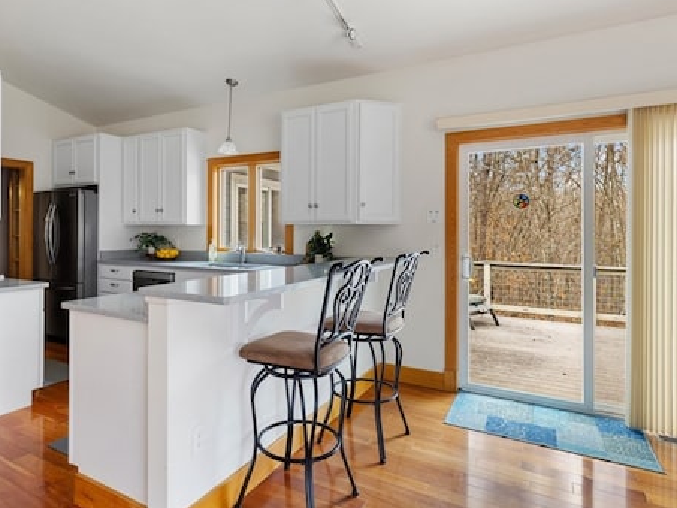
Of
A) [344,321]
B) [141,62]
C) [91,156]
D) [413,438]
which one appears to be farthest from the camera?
[91,156]

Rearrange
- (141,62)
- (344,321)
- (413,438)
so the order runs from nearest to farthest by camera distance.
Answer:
(344,321) → (413,438) → (141,62)

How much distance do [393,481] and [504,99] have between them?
2.71 meters

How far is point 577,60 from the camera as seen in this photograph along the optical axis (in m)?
3.13

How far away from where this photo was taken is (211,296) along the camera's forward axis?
4.85ft

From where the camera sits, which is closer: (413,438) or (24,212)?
(413,438)

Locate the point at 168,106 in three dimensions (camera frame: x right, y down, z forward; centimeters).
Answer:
(-193, -167, 464)

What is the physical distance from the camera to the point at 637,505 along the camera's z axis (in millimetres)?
2274

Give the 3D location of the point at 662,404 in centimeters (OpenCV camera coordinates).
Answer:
(202, 93, 301)

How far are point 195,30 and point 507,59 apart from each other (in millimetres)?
2427

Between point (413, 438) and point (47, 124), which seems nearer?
point (413, 438)

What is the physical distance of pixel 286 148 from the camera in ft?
12.3

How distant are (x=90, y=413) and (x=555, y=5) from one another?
351 cm

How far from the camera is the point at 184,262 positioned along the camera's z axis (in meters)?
4.74

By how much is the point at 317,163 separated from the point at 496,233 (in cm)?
154

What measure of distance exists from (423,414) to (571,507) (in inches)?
42.7

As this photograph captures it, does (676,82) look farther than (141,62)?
No

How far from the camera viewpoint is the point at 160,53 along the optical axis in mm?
3628

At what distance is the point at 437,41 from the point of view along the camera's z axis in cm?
325

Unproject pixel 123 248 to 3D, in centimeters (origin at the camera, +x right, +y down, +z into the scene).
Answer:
(-254, -6, 487)

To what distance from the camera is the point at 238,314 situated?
204 cm

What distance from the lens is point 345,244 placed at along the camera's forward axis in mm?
3931

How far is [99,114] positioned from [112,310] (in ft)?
13.6
